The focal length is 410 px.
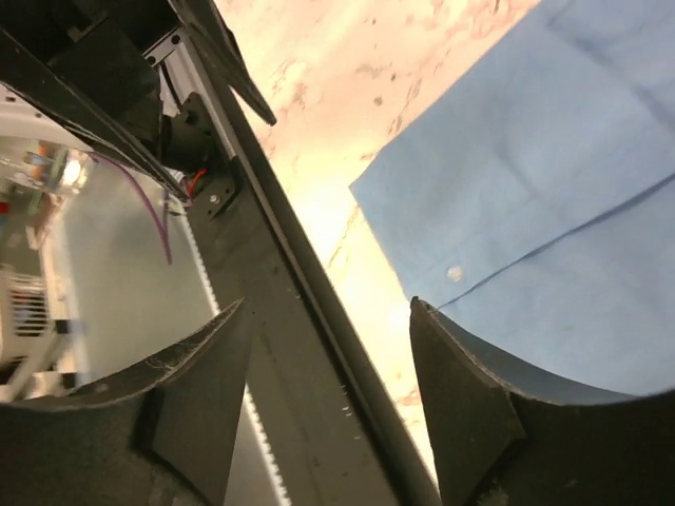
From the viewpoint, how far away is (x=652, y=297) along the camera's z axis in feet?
0.799

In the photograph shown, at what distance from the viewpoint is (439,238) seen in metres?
0.333

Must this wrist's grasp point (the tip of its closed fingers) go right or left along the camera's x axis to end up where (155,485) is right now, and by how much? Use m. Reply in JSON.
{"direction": "left", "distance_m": 0.029}

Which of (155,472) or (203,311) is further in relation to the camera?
(203,311)

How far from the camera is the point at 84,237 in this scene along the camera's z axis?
787 mm

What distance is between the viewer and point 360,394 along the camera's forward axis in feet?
1.205

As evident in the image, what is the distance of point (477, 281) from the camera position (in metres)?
0.310

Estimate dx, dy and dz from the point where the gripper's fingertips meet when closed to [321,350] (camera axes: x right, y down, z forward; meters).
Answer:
(-0.012, 0.072, 0.245)

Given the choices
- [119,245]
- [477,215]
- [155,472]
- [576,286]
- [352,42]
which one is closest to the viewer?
[155,472]

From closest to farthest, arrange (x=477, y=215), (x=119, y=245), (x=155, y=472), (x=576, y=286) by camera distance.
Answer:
(x=155, y=472) → (x=576, y=286) → (x=477, y=215) → (x=119, y=245)

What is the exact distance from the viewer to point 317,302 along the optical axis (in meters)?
0.409

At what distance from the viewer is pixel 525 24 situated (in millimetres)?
310

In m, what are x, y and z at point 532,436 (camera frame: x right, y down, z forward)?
(0.027, 0.026, 0.057)

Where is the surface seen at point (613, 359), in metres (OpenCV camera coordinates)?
(0.171, 0.065, 0.251)

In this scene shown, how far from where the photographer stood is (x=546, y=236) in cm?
28.2

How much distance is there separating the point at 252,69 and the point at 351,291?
0.324 metres

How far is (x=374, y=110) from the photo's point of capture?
390mm

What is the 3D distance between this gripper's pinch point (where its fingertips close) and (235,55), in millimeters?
153

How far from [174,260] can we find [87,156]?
16.97 inches

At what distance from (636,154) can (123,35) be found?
312 millimetres

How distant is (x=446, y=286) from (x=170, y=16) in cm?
26.4

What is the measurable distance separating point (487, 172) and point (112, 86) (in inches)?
10.01

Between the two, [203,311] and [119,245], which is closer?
[203,311]

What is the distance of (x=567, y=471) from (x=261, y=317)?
0.413 m

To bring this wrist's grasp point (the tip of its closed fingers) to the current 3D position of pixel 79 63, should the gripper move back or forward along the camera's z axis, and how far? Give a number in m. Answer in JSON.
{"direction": "forward", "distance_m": 0.069}

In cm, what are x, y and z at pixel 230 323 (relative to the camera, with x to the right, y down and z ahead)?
(-3.0, 2.0, 11.9)

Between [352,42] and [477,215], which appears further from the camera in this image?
[352,42]
